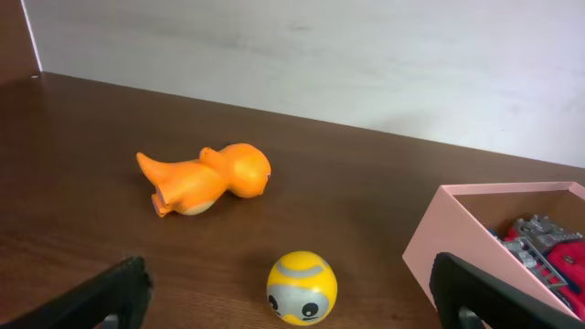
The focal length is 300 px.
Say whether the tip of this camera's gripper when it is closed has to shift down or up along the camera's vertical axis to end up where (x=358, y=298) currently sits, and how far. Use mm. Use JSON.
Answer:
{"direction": "down", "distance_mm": 92}

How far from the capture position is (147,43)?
22.86 inches

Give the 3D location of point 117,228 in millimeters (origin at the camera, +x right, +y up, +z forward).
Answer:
(-183, -65, 305)

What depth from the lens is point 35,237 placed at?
0.28 metres

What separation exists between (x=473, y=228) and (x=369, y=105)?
40.7 cm

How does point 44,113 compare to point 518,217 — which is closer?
point 518,217

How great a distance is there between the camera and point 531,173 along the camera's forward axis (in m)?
0.57

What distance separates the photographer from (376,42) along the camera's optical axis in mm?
544

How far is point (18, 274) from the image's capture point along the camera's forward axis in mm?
247

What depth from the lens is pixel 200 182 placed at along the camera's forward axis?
311mm

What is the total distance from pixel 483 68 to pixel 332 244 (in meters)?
0.47

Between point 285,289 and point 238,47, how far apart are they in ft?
1.58

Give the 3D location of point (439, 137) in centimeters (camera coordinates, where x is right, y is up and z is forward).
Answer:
(30.9, 5.9, 63.0)

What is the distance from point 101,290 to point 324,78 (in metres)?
0.56

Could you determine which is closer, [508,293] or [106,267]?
[508,293]

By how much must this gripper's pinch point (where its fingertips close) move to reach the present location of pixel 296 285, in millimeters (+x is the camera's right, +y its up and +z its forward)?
(3, -58, 130)

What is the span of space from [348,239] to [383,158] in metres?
0.23

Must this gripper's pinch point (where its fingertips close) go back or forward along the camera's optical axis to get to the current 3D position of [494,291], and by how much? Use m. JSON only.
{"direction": "back", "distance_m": 0.027}

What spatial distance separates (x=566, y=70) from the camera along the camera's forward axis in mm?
541

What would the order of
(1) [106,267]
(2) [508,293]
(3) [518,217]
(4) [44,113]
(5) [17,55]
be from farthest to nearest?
(5) [17,55], (4) [44,113], (3) [518,217], (1) [106,267], (2) [508,293]

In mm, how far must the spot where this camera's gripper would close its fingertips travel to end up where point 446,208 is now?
221

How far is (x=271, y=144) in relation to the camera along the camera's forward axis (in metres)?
0.51

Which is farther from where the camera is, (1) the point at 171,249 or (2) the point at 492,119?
(2) the point at 492,119

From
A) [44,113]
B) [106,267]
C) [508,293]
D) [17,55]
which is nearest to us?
[508,293]

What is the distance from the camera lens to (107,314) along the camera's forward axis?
74 mm

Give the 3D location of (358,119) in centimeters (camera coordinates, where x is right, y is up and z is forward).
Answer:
(13.6, 9.7, 62.4)

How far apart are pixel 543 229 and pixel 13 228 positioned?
54.3 cm
